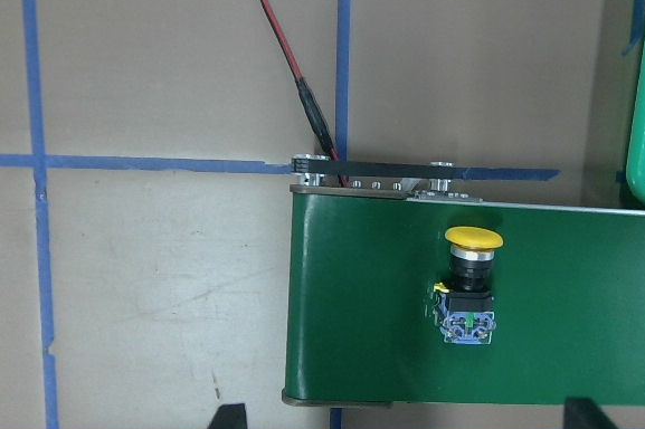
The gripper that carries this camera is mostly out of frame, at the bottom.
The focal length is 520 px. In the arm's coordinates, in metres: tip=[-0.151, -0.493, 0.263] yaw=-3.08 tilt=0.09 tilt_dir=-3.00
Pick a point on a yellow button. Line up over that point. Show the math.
Yellow button: at (471, 238)
Going straight down, the gripper lands at: (354, 277)
Offset right in the picture ≈ 0.081 m
Offset up in the picture ≈ 0.026 m
Picture right, in the arm's axes = (cos(yaw), sin(yaw)) = (cos(-3.08), sin(-3.08)) = (-0.998, -0.062)
Picture up, in the arm's axes = (-sin(yaw), cos(yaw)) = (0.062, -0.998)
Move = offset right * picture right + offset up * picture up = 0.081 * (-0.998, -0.062) + 0.026 * (0.062, -0.998) = (-0.079, -0.031) m
New position = tip + move = (-0.151, -0.493) + (-0.079, -0.031) = (-0.230, -0.524) m
Length of the move = sqrt((-0.079)^2 + (-0.031)^2) = 0.085 m
Lined up to begin with (within 0.02 m)? 0.085 >= 0.02, so no
